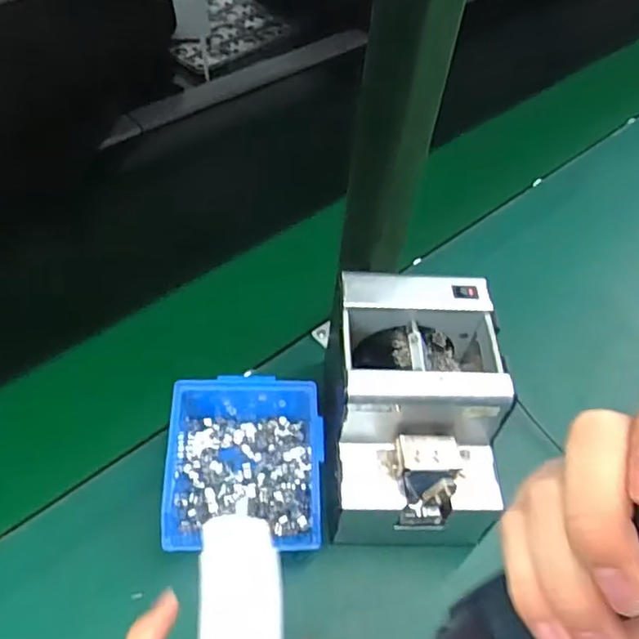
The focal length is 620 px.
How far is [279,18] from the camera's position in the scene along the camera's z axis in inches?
44.55

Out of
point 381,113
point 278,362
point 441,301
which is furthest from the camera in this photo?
point 278,362

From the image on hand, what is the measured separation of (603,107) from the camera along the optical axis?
42.72 inches

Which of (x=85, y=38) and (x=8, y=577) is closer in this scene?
(x=8, y=577)

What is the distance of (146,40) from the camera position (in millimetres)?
1014

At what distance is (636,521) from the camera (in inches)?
7.21

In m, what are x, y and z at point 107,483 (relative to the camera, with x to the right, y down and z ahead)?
(-0.183, 0.141, 0.534)

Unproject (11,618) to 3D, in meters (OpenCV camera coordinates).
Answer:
(-0.231, 0.224, 0.463)

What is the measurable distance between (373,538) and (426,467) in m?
0.081

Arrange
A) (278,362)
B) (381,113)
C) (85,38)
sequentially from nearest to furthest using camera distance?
(381,113) < (278,362) < (85,38)

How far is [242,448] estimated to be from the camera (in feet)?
1.826

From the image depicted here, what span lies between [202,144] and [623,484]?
3.270 ft

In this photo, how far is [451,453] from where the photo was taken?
470 millimetres

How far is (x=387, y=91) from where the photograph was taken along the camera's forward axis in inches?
17.03

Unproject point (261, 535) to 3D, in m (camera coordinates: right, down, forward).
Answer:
(-0.031, 0.116, 0.333)

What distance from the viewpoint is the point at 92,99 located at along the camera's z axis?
102.9 cm

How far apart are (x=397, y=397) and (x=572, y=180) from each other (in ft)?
2.228

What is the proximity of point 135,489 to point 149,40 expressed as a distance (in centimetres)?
78.5

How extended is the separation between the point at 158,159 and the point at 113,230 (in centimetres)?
15.4

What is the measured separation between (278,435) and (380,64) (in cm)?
32.3

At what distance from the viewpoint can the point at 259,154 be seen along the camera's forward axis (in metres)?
1.056

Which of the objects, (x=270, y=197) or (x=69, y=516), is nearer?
(x=69, y=516)
